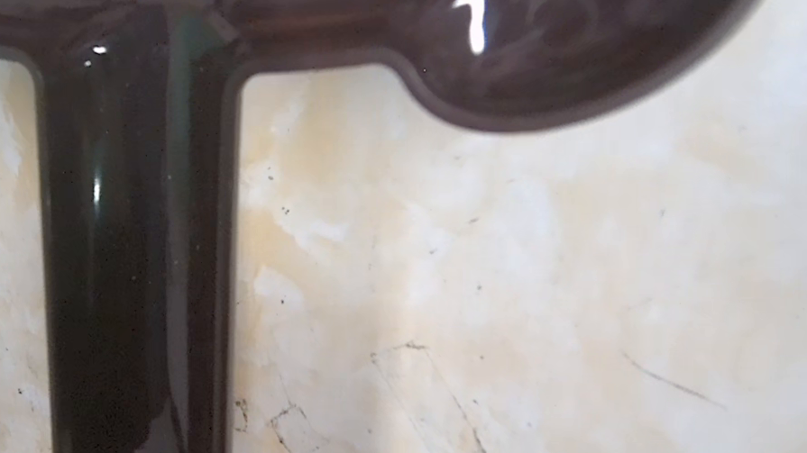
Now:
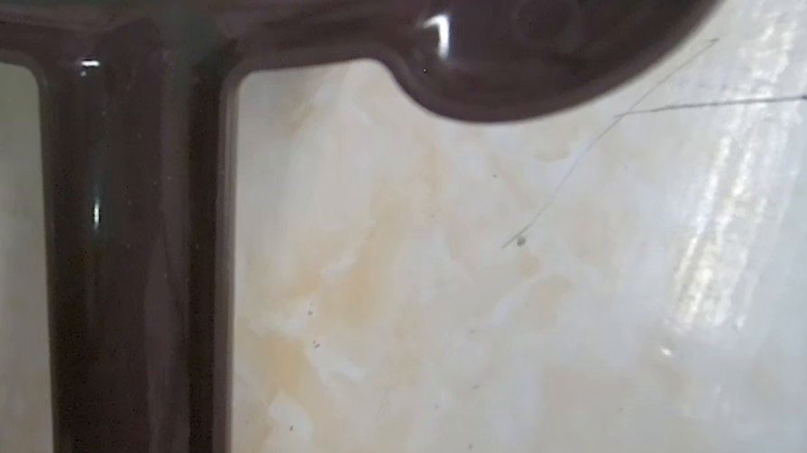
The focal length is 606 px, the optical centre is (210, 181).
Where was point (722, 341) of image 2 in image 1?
[800, 97]
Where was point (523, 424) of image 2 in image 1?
[538, 252]
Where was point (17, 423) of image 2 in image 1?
[36, 340]
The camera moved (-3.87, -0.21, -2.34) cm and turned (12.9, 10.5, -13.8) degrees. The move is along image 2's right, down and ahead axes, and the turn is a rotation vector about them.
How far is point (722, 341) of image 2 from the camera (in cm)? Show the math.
In image 1: (800, 97)
Lens distortion: small, but non-square pixels can throw off triangulation
Estimated depth ≈ 12.6 cm
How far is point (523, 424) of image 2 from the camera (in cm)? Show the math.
In image 1: (538, 252)
Lens distortion: small, but non-square pixels can throw off triangulation
Estimated depth ≈ 13.8 cm
